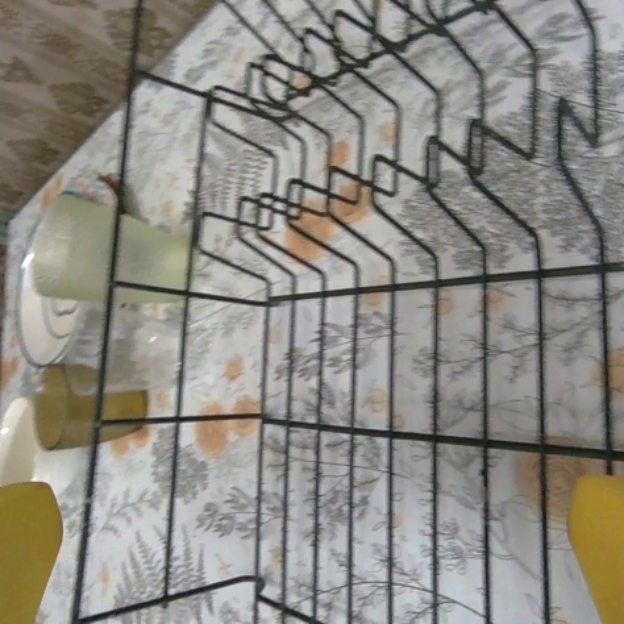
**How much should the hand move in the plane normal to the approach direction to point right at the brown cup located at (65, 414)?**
It's 7.6 in left and 7.0 in down.

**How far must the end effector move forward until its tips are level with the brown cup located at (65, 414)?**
The brown cup located at (65, 414): 10.5 in.

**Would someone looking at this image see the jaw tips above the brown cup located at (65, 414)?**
No.

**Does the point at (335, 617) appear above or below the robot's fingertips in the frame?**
The point at (335, 617) appears below the robot's fingertips in the frame.

